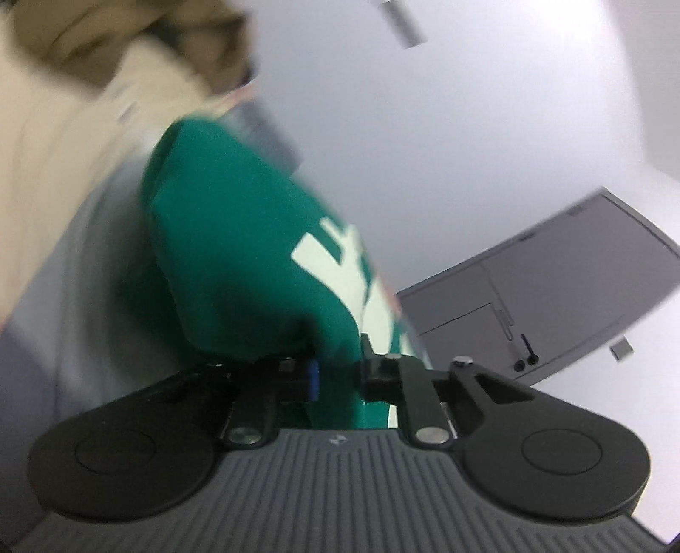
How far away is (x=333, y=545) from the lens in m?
0.035

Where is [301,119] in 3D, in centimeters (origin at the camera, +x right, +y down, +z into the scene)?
(-20.1, -73.6, 139.1)

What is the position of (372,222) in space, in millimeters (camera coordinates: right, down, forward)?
(165, -278, 1717)

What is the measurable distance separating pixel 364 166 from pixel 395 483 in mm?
1600

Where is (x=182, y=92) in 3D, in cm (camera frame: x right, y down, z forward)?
(-23.3, -26.3, 36.3)

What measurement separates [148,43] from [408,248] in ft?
5.446

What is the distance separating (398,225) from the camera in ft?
5.683

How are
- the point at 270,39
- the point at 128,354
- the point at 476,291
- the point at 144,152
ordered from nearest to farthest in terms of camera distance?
the point at 128,354 → the point at 144,152 → the point at 270,39 → the point at 476,291

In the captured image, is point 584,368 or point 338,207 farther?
point 338,207

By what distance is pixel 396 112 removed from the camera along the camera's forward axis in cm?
137.9

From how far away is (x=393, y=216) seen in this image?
1.700 meters

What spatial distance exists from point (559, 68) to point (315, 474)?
6.488ft

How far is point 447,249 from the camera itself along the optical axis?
1.817 m

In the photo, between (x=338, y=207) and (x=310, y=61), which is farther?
(x=338, y=207)

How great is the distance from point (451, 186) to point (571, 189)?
0.849 meters

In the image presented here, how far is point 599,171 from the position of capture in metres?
1.470

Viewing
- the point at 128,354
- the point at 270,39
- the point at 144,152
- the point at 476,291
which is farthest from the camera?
the point at 476,291

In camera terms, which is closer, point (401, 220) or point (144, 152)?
point (144, 152)

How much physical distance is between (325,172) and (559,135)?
137.0 centimetres

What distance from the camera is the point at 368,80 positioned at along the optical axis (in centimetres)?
128.4

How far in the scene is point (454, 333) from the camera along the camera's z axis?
60.47 inches

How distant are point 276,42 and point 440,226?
1.307m

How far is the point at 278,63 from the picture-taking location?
121.8 cm
